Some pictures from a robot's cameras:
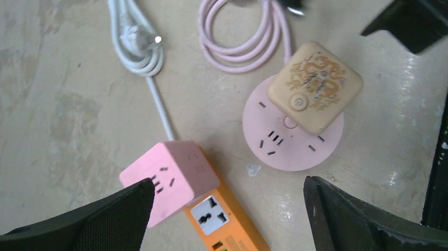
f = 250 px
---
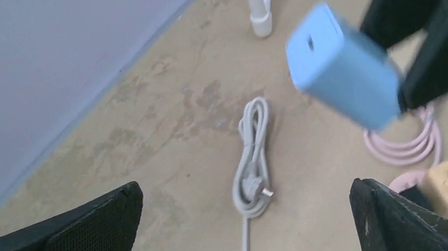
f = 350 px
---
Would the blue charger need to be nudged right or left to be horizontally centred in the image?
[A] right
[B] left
B

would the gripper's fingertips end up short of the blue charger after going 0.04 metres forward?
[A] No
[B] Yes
A

